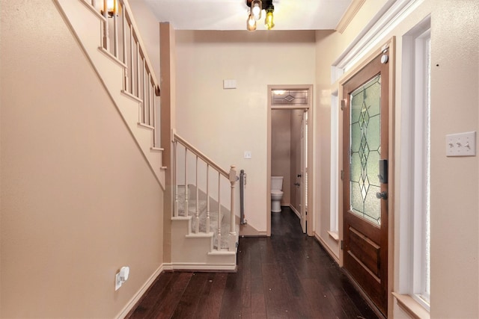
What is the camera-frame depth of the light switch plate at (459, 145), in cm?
97.6
